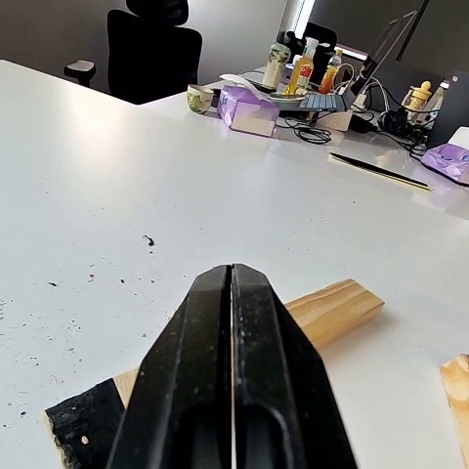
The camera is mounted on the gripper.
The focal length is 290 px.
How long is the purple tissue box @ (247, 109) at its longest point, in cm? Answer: Roughly 13.4 centimeters
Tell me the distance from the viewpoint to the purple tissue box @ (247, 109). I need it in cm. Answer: Roughly 57.9 centimeters
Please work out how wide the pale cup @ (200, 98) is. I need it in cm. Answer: Roughly 5.2 centimeters
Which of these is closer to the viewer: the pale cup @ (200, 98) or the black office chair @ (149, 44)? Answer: The pale cup
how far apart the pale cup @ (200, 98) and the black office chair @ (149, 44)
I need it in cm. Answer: Roughly 116.0 centimeters
